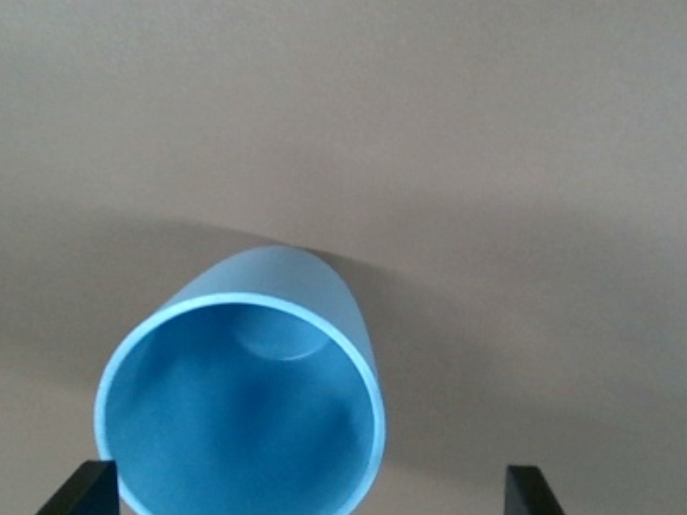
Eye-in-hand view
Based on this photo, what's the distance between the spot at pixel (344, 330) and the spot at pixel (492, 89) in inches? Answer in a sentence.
It comes to 5.0 in.

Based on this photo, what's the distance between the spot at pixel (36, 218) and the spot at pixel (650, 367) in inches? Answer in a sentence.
It comes to 10.6 in.

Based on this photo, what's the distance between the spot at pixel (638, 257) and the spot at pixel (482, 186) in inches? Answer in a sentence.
It comes to 2.9 in.

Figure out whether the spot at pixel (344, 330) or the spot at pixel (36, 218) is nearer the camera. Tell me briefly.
Going with the spot at pixel (344, 330).

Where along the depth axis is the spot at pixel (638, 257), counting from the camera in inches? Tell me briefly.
Close to 10.7 in.

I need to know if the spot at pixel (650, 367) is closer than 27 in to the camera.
Yes

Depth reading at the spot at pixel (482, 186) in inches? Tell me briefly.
Somewhere near 10.5 in.

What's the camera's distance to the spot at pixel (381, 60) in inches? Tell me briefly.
Depth: 10.0 in.

